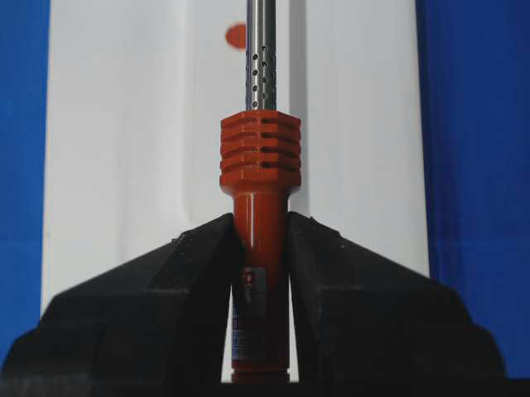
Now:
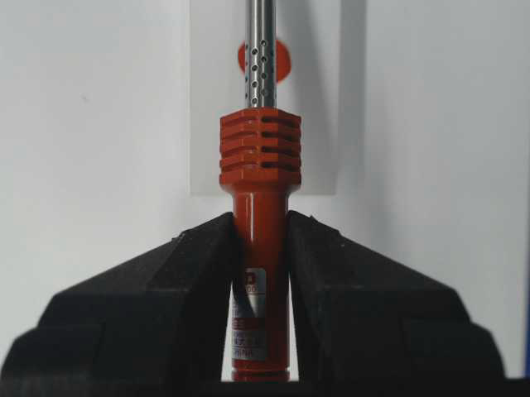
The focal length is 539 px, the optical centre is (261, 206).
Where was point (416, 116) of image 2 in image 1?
[354, 180]
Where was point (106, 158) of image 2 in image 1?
[141, 206]
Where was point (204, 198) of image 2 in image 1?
hidden
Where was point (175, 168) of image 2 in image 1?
[189, 214]
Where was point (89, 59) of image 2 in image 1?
[133, 140]
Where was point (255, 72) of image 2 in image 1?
moved
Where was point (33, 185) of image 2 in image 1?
[89, 225]
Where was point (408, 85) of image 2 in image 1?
[348, 160]
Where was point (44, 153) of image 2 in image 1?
[98, 202]
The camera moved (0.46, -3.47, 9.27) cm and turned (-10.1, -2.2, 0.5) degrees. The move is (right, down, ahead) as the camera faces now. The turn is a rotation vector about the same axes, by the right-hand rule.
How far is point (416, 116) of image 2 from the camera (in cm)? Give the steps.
Same point in image 1: (354, 180)
Lens distortion: small
With the camera's turn undone = (354, 180) rotated by (10.1, 2.2, -0.5) degrees = (377, 81)
Shift in x = 377 - 416 = -39 px
Pixels from centre = 377 - 261 = 116 px
Depth = (focal length * move right - pixels from centre * move ahead) / shift = (539 * 0.46 - 116 * 9.27) / (-39) = (247.94 - 1075.32) / (-39) = -827.38 / (-39) = 21.2 cm
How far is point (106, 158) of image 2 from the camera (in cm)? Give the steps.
Same point in image 1: (141, 206)
Lens distortion: small
With the camera's turn undone = (141, 206) rotated by (10.1, 2.2, -0.5) degrees = (161, 111)
Shift in x = 161 - 106 = 55 px
Pixels from centre = 161 - 261 = -100 px
Depth = (focal length * move right - pixels from centre * move ahead) / shift = (539 * 0.46 - (-100) * 9.27) / 55 = (247.94 - (-927)) / 55 = 1174.94 / 55 = 21.4 cm
